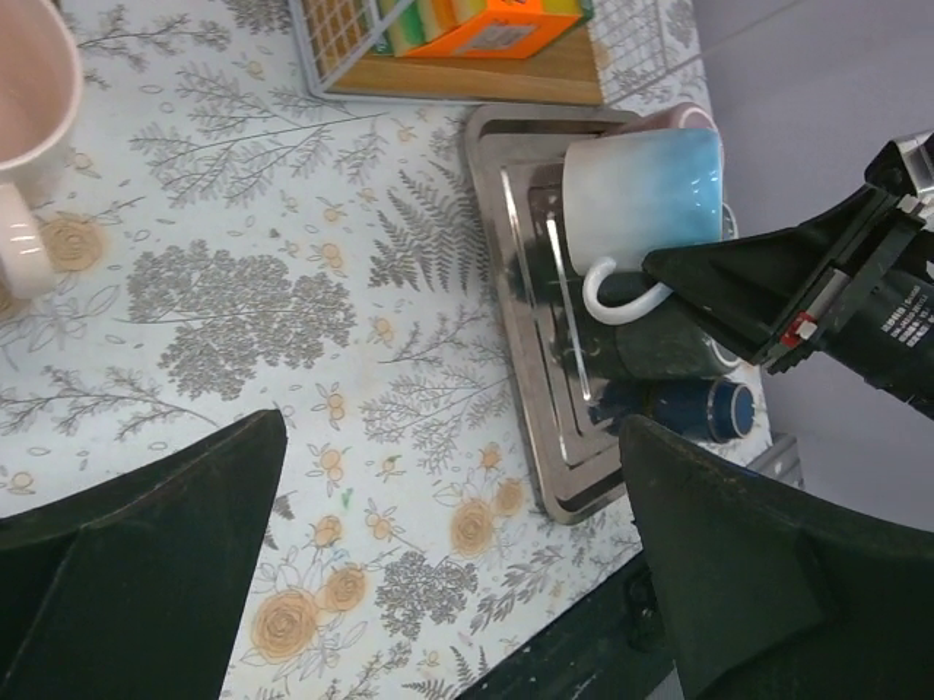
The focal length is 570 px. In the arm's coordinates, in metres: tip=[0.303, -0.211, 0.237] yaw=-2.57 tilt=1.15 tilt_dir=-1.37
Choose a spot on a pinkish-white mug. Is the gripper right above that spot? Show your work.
Pinkish-white mug: pixel (40, 66)
Spot straight below the gripper: (205, 428)
Offset right in the image ≈ -0.092 m
Offset up in the image ≈ 0.145 m
Image right, in the arm's axes = (cos(yaw), sin(yaw)) = (cos(-2.57), sin(-2.57)) = (-0.841, -0.541)
Image up, in the arm's axes = (-sin(yaw), cos(yaw)) = (0.541, -0.841)
Move = offset right × image right + offset up × image up = -0.092 × (-0.841, -0.541) + 0.145 × (0.541, -0.841) = (0.156, -0.072) m
Target = tip + move = (0.303, -0.211) + (0.156, -0.072) = (0.459, -0.283) m
Length of the move = √(0.156² + (-0.072)²) = 0.172 m
Lined up (within 0.02 m)? 0.172 ≥ 0.02, so no
